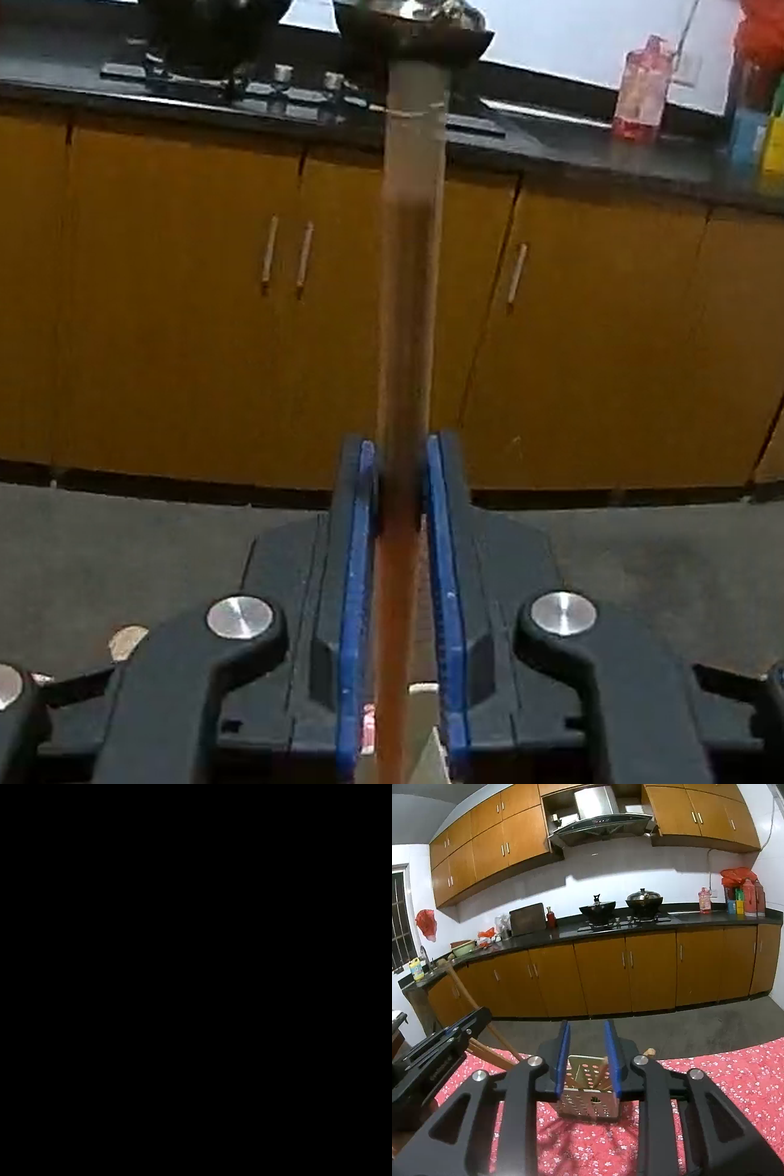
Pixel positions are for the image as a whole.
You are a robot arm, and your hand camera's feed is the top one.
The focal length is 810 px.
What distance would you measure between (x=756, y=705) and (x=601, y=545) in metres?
1.691

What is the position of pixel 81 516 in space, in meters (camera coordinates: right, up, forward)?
(-0.573, -0.245, 1.432)

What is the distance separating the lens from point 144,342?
4.450 ft

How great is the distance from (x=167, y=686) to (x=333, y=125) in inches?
49.28

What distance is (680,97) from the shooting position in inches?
76.32

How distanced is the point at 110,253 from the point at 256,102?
0.346m

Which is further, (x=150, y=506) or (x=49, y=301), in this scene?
(x=150, y=506)

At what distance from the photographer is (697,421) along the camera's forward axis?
1728mm

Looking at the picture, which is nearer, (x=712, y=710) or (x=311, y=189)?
(x=712, y=710)

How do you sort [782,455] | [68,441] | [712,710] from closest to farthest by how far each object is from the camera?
[712,710]
[68,441]
[782,455]

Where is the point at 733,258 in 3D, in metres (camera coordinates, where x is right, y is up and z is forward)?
(0.695, 0.253, 1.539)

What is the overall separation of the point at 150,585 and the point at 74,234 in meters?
0.601

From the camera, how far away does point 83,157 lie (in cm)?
117.2

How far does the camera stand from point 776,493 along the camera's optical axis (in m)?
2.011

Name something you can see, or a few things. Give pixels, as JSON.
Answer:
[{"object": "long wooden utensil handle", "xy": [408, 294]}, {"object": "dark kitchen counter", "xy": [6, 54]}]

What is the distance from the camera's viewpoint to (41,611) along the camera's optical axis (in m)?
1.205

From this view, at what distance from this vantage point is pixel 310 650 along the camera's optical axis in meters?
0.082

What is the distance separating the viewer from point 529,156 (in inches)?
52.72
